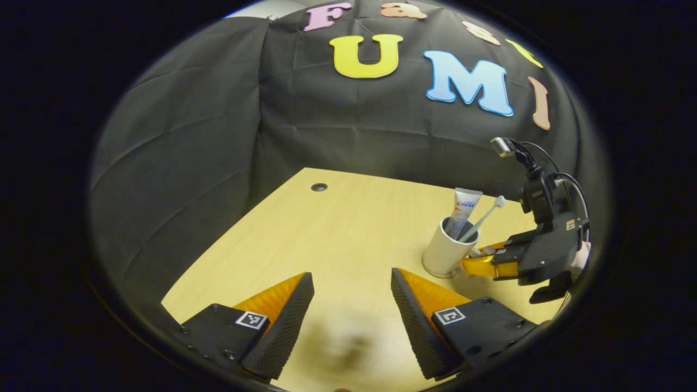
The spot at pixel (403, 108) lies at roughly 683 mm from the camera.
distance from the spot at pixel (392, 76) to the spot at pixel (252, 238) is roughly 949 mm
The spot at pixel (403, 108) lies at a distance from the spot at pixel (446, 84) of about 276 mm.
The camera is separated from the spot at pixel (252, 238) by 464 mm.
Of the spot at pixel (392, 76) and the spot at pixel (376, 225), the lower depth value goes to the spot at pixel (376, 225).
In this image, the depth of the spot at pixel (446, 84) is roughly 538 mm.
In this image, the depth of the spot at pixel (299, 74) is roughly 717 mm.
In camera coordinates, the spot at pixel (228, 250) has a depth of 407 mm.
